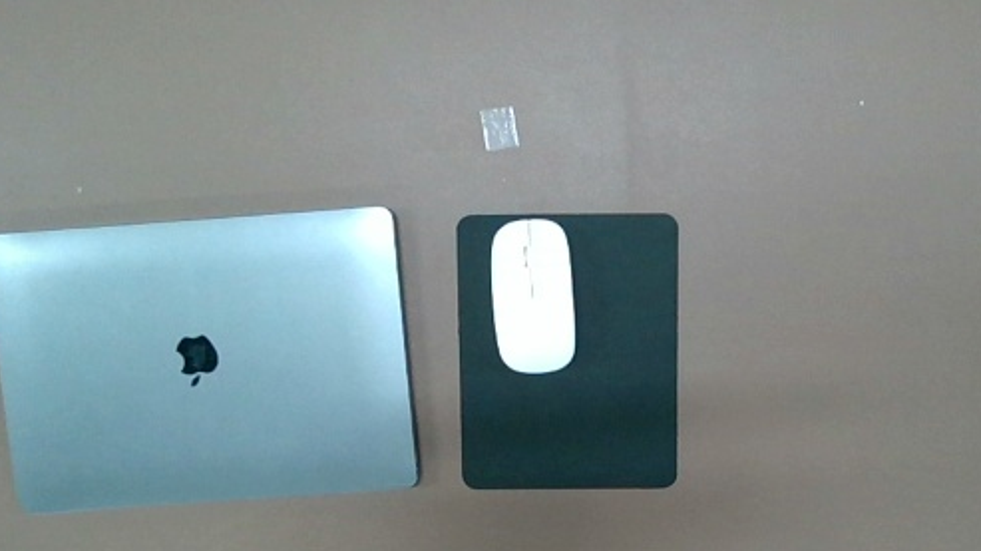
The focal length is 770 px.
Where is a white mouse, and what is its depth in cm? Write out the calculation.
Pixel: (532, 299)
Edge pixels: (528, 219), (536, 372)
Size in the image = √((536 − 528)² + (372 − 219)²) = 153 px
Real size ≈ 11.2 cm
Distance = focal length × real size ÷ size in the image = 770 × 11.2 ÷ 153 = 56.4 cm
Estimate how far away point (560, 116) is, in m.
0.56
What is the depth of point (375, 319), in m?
0.57
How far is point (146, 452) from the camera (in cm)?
58.0
